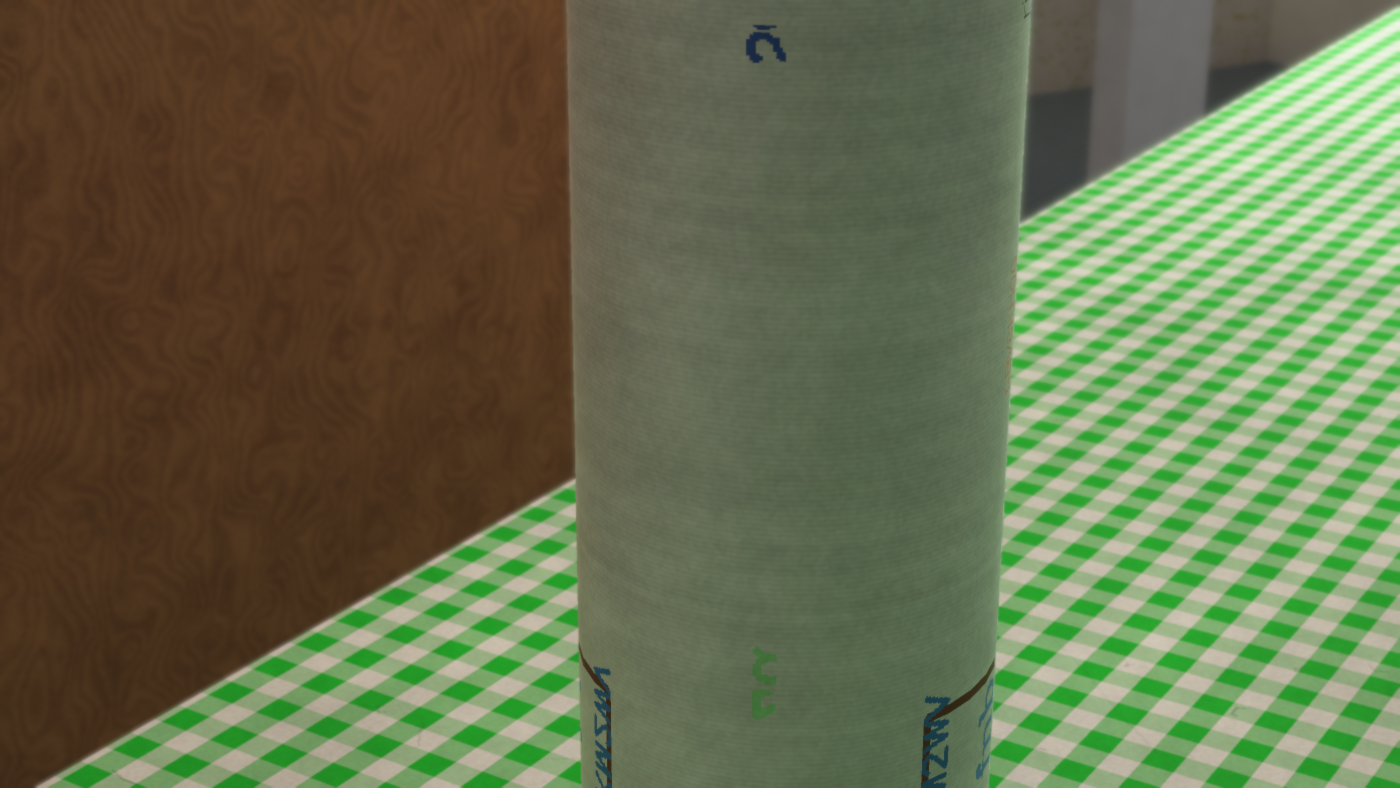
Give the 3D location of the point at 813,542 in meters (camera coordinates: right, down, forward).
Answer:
(0.013, 0.017, 0.258)

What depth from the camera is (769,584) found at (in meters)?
0.260

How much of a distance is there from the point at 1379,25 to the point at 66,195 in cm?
45.2

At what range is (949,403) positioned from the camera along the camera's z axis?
0.259 m

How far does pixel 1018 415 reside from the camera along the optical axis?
0.456 meters

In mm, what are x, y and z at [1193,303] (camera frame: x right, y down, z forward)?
(112, -21, 519)

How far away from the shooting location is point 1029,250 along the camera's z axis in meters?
0.555

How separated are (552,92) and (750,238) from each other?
1.750 ft

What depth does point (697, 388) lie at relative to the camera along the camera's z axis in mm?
254

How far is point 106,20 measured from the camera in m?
0.596

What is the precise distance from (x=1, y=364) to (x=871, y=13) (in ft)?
1.330

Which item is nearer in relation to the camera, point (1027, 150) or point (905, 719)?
point (905, 719)

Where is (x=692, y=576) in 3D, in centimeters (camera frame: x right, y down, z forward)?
(-0.1, 2.1, 26.3)

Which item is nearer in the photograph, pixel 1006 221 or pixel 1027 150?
pixel 1006 221

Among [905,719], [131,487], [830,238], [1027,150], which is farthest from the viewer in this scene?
[1027,150]

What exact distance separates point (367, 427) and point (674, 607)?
1.534ft

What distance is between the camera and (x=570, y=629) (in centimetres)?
36.9

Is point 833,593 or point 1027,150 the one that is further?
point 1027,150

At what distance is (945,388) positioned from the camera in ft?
0.845

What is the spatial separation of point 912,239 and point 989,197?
0.012 m

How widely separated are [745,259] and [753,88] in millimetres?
19

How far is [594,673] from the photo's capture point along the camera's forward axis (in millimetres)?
282

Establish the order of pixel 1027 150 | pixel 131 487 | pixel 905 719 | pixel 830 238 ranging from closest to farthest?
1. pixel 830 238
2. pixel 905 719
3. pixel 131 487
4. pixel 1027 150
